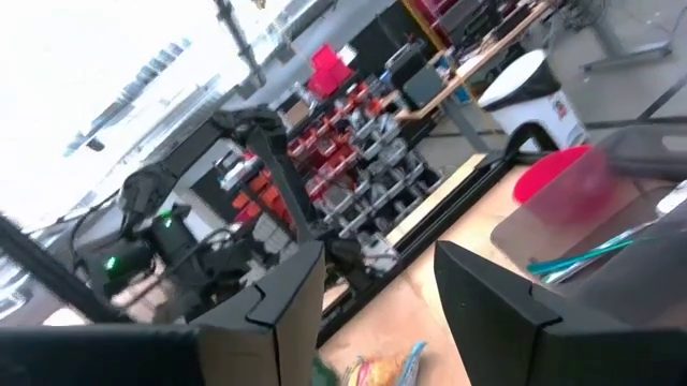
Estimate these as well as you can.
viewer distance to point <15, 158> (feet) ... 11.1
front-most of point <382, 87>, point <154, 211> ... point <154, 211>
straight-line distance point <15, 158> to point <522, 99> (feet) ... 14.8
